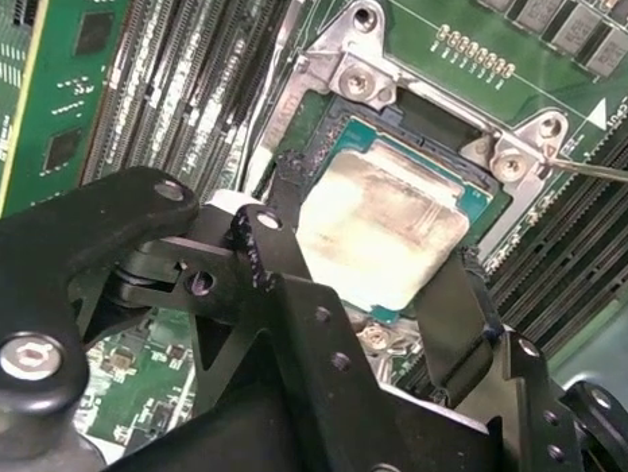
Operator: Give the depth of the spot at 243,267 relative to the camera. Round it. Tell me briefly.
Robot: Approximately 10 centimetres.
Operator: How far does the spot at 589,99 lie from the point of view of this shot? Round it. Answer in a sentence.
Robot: That's 13 centimetres.
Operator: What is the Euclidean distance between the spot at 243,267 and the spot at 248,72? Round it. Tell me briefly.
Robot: Approximately 6 centimetres.
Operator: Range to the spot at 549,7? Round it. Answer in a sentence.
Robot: It's roughly 12 centimetres from the lens.
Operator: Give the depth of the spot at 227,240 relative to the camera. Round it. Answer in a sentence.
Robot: Its depth is about 11 centimetres.
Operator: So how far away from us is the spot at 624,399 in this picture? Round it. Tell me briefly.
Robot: Roughly 16 centimetres from the viewpoint.
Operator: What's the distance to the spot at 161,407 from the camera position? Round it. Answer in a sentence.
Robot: That's 21 centimetres.
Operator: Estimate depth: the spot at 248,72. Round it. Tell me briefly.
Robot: Roughly 14 centimetres.
